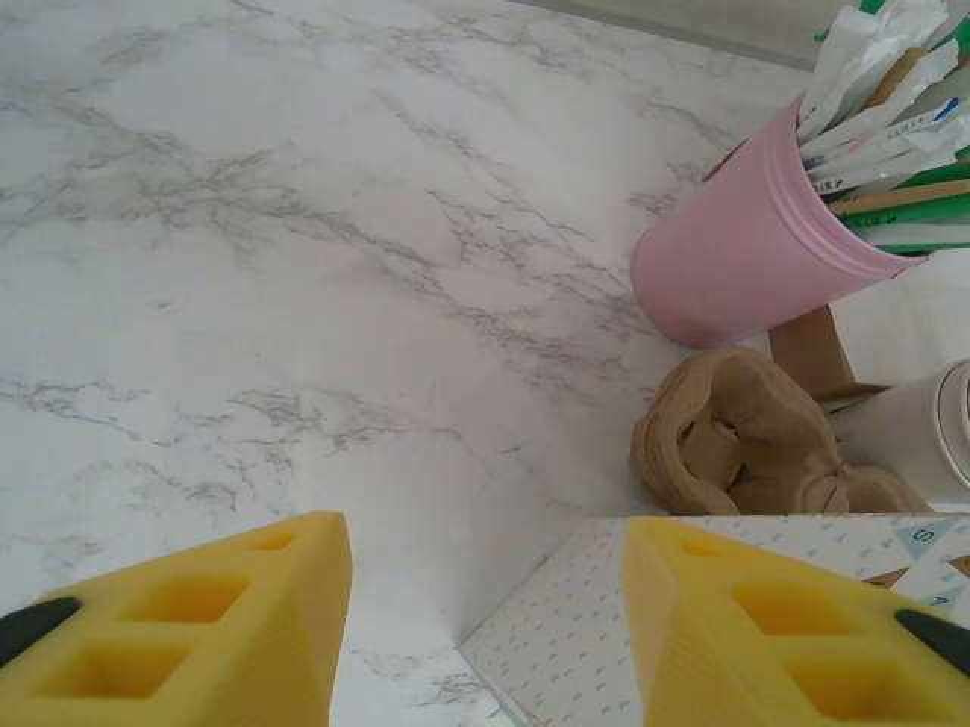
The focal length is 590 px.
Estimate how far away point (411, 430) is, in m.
0.35
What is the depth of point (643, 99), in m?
0.48
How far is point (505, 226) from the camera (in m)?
0.41
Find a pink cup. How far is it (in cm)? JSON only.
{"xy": [752, 253], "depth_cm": 32.6}
